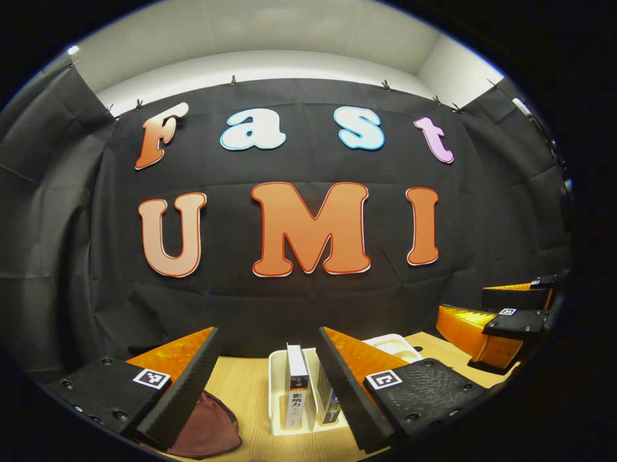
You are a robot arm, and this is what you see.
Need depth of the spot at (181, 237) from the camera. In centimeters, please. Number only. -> 60.1
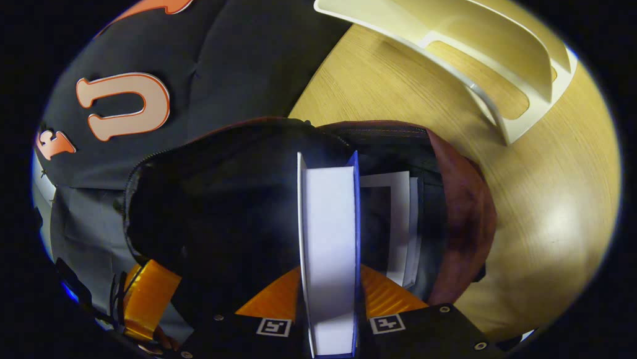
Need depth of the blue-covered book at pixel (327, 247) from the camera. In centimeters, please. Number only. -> 10.6
